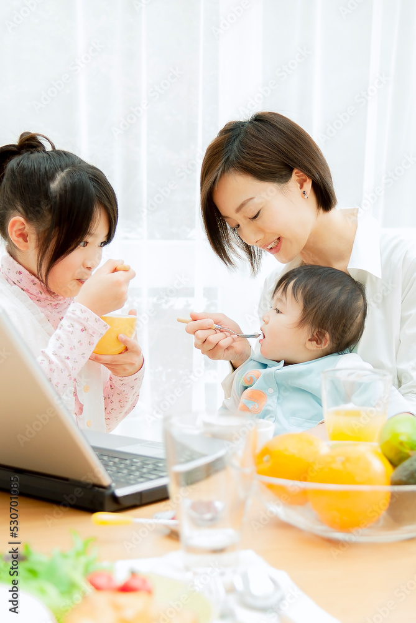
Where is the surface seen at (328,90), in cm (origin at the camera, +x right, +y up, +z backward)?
(53, 97, -244)

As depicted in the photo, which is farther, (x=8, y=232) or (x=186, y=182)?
(x=186, y=182)

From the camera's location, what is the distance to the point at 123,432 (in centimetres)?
232

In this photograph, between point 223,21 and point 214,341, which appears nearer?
point 214,341

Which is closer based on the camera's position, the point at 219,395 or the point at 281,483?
the point at 281,483

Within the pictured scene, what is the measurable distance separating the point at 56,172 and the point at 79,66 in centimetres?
91

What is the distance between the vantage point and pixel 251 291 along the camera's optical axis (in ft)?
7.97

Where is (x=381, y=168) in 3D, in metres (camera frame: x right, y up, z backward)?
(0.78, 0.64, -2.52)

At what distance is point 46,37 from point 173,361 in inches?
52.7

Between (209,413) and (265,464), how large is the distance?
0.52 ft

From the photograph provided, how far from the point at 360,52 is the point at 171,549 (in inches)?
95.4

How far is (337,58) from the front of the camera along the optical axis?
7.95 ft

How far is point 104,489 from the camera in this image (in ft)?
2.13

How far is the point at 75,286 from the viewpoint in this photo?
150 cm

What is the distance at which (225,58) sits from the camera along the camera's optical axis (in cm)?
228

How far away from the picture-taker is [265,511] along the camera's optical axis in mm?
651

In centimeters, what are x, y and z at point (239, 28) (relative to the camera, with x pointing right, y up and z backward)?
(13, 115, -228)

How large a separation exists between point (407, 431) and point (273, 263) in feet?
6.32

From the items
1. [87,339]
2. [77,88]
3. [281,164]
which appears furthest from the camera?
[77,88]

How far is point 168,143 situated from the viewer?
7.45 feet

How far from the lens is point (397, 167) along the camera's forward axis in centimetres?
254

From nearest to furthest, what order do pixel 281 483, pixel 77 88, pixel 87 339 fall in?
pixel 281 483, pixel 87 339, pixel 77 88

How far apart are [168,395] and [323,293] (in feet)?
3.45
